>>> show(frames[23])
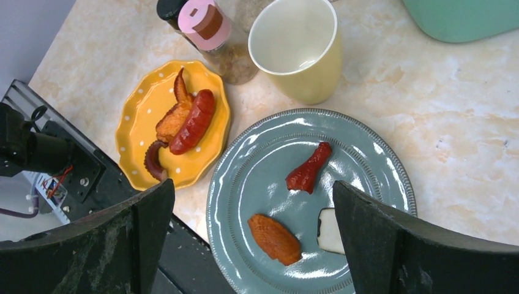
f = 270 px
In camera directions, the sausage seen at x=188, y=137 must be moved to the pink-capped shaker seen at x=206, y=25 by 3.7 centimetres right, 11.0 centimetres up and 7.1 centimetres back.
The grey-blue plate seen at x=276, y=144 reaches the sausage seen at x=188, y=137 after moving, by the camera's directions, 11.0 centimetres left, 0.9 centimetres up and 2.8 centimetres forward.
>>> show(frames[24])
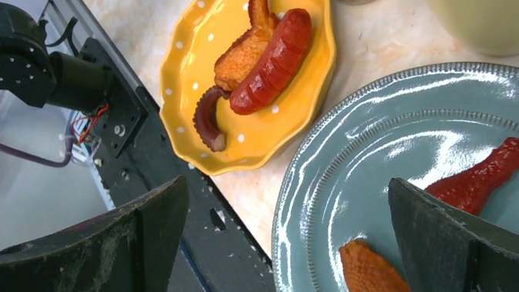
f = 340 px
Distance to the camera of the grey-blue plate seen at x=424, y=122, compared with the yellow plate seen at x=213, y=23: closer.
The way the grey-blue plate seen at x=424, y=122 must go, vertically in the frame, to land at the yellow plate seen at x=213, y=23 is up.
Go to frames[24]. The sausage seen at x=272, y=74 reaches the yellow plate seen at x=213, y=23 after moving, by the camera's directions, 6.5 centimetres left, 6.7 centimetres up and 8.0 centimetres forward.
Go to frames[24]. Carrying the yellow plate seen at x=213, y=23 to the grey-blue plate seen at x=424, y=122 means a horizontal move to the right in the frame.
